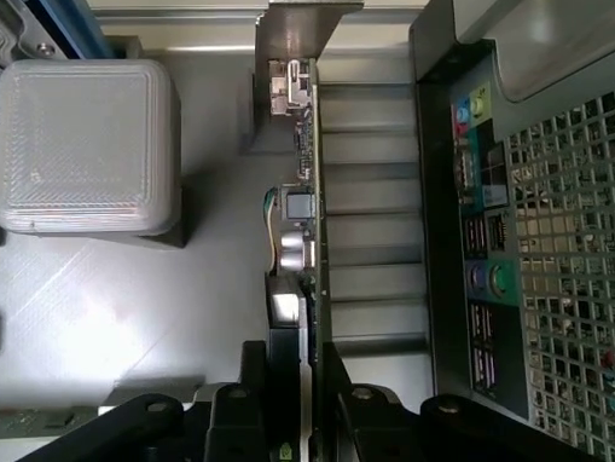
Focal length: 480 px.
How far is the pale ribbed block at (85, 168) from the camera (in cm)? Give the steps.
Real size ≈ 2.8 cm
Endpoints: (85, 61), (85, 232)
Apparent size = 232 - 61 = 171 px
Distance = focal length × real size / apparent size = 480 × 2.8 / 171 = 7.9 cm
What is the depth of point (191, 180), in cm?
21.6
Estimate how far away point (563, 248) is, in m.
0.14
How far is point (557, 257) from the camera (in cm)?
14.5
